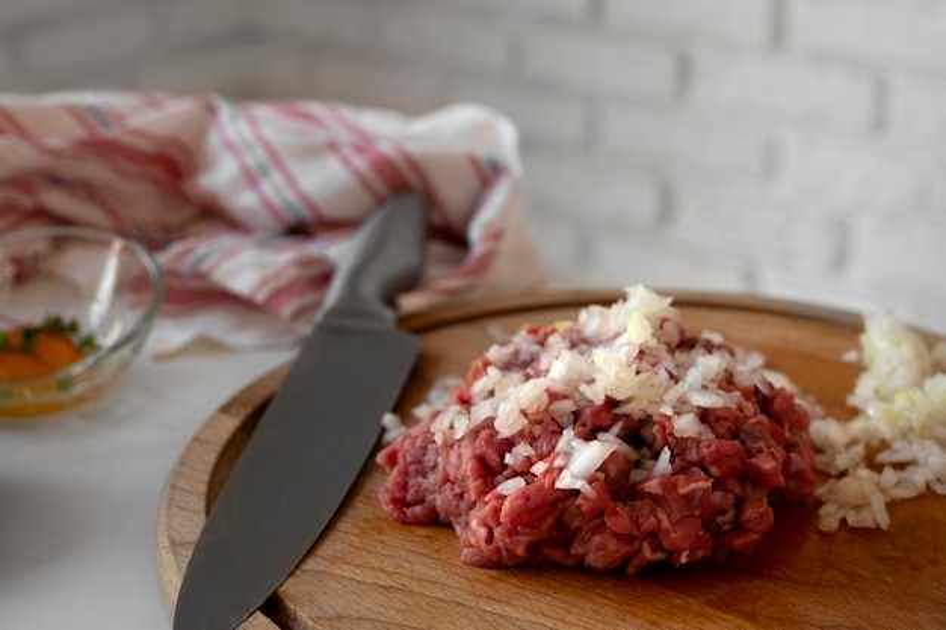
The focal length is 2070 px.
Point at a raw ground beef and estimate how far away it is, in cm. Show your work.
Location: (605, 447)
Edges: (381, 463), (807, 426)
Size in the image = √((807 - 381)² + (463 - 426)²) = 428 px
Actual size ≈ 15.5 cm
Depth = focal length × actual size / size in the image = 2070 × 15.5 / 428 = 75.0 cm
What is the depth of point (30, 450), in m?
0.864
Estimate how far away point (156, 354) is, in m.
0.946
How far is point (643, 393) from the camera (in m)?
0.750
